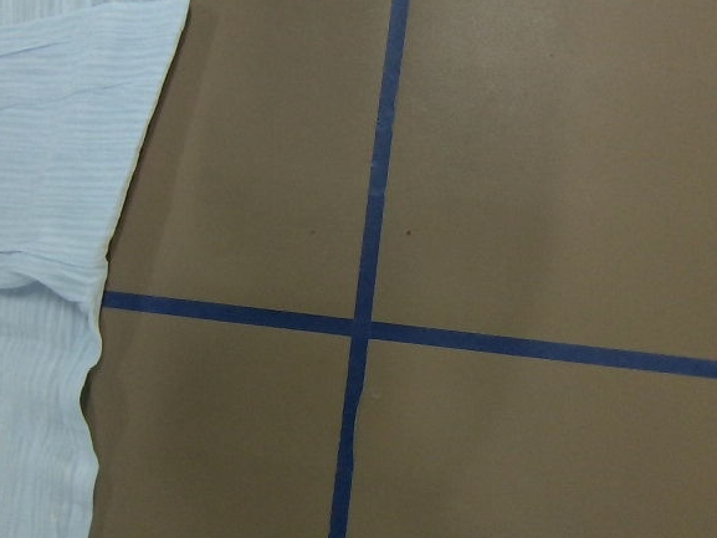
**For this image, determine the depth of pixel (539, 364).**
approx. 318 millimeters

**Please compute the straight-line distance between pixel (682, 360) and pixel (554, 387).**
approx. 71 millimeters

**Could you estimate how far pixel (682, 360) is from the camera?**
approx. 314 millimeters

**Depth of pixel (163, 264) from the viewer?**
approx. 333 millimeters

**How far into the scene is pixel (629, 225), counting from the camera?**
approx. 319 millimeters

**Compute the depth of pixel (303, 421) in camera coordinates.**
approx. 324 millimeters

